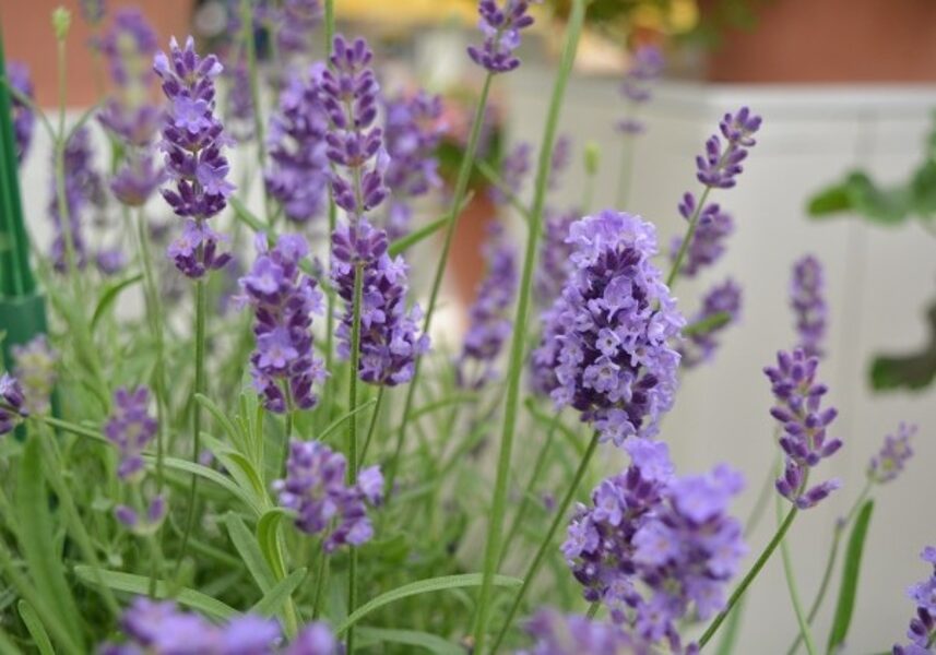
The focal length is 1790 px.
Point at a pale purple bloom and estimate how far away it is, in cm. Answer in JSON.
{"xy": [612, 331], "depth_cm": 36.1}
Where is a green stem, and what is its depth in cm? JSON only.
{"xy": [441, 263], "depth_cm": 43.8}
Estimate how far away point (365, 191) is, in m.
0.360
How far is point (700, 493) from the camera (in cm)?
29.2
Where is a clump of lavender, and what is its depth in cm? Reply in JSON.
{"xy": [194, 155], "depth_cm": 36.4}
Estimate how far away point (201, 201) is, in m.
0.367
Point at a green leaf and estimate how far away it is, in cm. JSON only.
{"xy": [43, 539], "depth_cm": 33.3}
